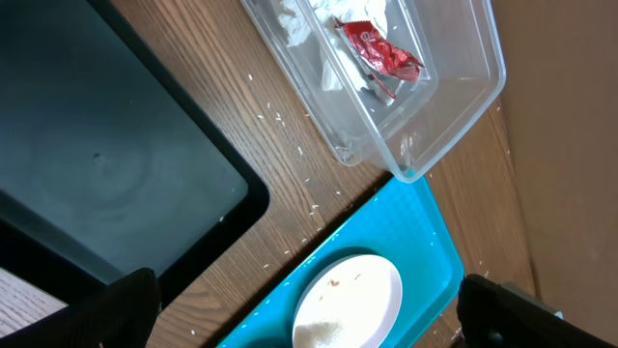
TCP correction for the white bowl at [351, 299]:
Right: 59 mm, down: 291 mm.
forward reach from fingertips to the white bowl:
259 mm.
